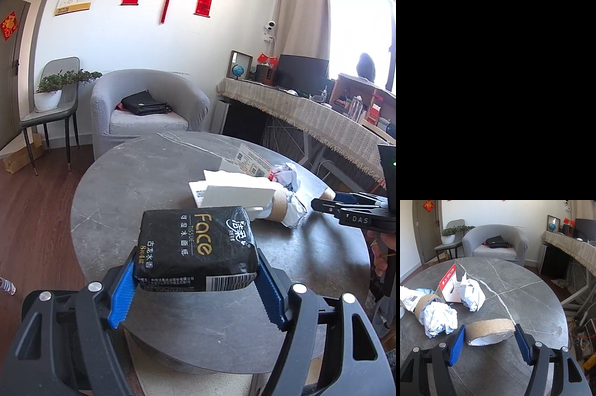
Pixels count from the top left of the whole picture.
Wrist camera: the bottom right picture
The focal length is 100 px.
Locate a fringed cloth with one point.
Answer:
(585, 248)

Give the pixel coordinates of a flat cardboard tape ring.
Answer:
(490, 329)

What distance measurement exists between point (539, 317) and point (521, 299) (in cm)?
5.2

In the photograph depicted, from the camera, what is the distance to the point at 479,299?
0.15m

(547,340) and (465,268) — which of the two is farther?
(465,268)

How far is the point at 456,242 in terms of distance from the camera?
117.7cm

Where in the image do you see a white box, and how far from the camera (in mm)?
(407,298), 125 mm

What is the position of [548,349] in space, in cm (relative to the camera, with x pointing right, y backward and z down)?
(4.4, -6.5, 4.3)

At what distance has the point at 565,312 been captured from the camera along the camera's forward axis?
2.715 ft

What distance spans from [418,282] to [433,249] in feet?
8.42

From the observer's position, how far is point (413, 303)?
0.12 metres

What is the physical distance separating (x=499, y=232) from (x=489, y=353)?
4.877 ft

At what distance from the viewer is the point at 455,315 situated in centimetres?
12.8

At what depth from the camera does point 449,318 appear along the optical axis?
0.388 feet

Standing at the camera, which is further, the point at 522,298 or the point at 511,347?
the point at 522,298

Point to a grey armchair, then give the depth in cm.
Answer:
[498, 242], 109.0 cm

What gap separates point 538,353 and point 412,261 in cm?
253.4

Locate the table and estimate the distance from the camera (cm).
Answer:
(529, 296), 19.7 cm

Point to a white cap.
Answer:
[400,313]

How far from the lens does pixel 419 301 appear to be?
115 mm

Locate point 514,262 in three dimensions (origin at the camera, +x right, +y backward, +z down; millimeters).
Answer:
(189, -994, -380)

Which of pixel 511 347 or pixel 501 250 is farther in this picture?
pixel 501 250

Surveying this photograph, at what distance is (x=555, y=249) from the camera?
107.1 centimetres
